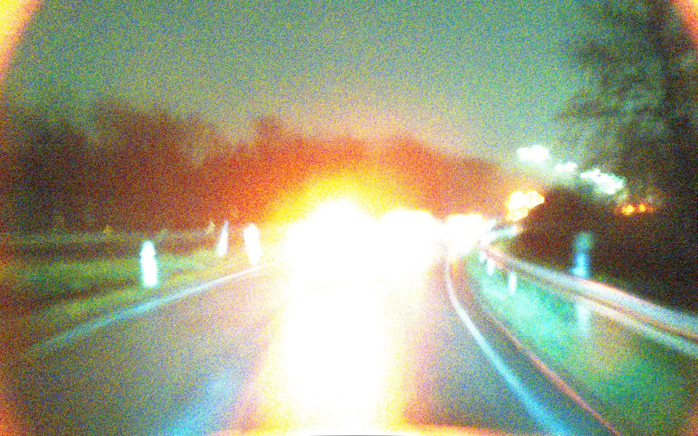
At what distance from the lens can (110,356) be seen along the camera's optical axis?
6263mm

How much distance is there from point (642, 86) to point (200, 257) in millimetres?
22063

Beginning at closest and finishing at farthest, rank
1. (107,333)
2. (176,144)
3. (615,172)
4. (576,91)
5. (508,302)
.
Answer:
(107,333) → (508,302) → (615,172) → (576,91) → (176,144)

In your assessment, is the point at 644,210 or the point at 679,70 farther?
the point at 679,70

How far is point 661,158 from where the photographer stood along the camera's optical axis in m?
10.3

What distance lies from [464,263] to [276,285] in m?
7.33

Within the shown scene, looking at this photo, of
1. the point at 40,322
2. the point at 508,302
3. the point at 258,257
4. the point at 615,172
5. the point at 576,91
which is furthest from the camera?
the point at 576,91

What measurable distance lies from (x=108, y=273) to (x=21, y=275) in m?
2.17

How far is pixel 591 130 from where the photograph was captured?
3058 cm

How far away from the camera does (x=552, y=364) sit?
5.98 m

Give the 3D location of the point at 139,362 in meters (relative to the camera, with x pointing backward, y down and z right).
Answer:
(-6.06, 1.46, -2.22)

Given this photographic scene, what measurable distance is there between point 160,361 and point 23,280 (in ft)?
31.9

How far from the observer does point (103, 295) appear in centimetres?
1159

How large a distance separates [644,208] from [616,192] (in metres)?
2.46

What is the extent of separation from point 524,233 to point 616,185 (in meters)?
10.0

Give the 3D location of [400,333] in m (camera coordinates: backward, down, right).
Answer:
(-7.54, 1.46, 0.58)

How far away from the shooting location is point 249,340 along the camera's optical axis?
22.9 feet

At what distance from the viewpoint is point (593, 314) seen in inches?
308

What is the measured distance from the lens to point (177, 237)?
101 ft

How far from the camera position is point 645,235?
9371 mm

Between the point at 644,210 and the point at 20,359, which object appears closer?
the point at 20,359

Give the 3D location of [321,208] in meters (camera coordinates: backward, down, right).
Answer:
(-11.72, -0.12, -0.67)

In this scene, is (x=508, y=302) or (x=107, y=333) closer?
(x=107, y=333)
